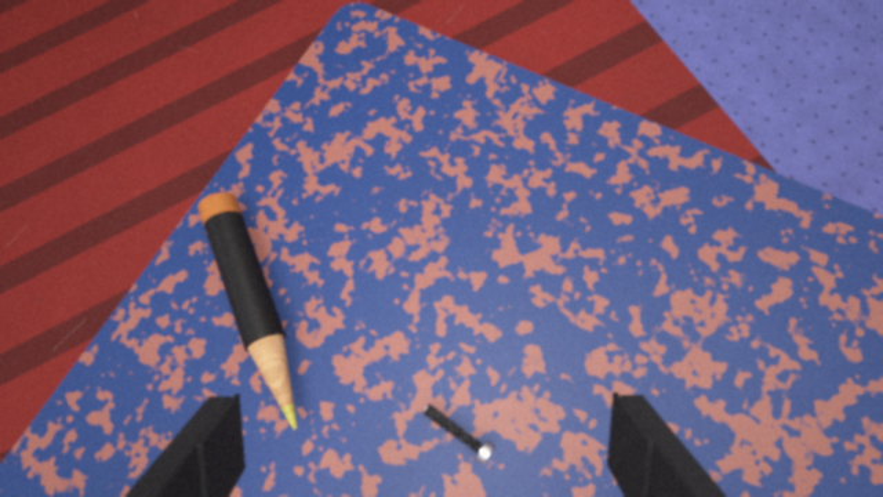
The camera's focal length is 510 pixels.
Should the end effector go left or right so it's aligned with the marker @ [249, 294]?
left
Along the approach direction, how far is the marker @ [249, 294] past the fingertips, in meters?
0.132 m
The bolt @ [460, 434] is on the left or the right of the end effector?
right
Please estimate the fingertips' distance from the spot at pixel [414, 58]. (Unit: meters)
0.232 m
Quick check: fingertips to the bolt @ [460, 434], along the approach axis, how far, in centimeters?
10.1 cm
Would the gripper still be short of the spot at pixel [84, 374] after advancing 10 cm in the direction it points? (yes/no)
yes
